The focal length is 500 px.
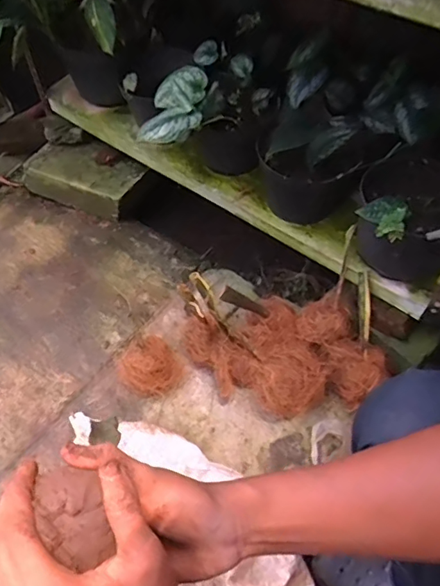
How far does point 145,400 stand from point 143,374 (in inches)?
3.14

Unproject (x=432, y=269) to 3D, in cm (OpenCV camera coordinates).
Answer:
(37.9, -4.2, 92.0)

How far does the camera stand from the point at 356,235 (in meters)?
0.92

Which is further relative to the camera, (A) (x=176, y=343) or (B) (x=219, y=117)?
(A) (x=176, y=343)

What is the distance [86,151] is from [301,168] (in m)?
0.57

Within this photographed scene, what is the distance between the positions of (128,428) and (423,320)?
521mm

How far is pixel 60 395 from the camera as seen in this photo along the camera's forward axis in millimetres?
916

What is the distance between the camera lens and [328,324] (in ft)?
2.86

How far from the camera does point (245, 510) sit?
0.35 m

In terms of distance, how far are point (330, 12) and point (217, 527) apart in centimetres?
83.9

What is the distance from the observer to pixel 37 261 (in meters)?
1.09

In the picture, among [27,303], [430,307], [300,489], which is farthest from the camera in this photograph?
[27,303]

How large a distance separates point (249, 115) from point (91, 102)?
0.40 meters

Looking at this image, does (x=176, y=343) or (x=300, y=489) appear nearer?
(x=300, y=489)

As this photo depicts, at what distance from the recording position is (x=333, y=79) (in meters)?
0.86

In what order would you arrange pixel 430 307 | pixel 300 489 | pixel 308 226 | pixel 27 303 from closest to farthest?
pixel 300 489 → pixel 430 307 → pixel 308 226 → pixel 27 303

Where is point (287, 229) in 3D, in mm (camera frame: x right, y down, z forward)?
(122, -116, 920)

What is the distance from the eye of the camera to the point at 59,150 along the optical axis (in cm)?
115.4

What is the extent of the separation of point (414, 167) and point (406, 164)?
0.61 inches

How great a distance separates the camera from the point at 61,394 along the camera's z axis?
917mm

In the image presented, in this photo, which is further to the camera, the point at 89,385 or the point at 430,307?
the point at 89,385

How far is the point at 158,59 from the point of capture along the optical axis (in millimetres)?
1154

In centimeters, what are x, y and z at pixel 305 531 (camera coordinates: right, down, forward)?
(5.9, 16.7, 35.3)
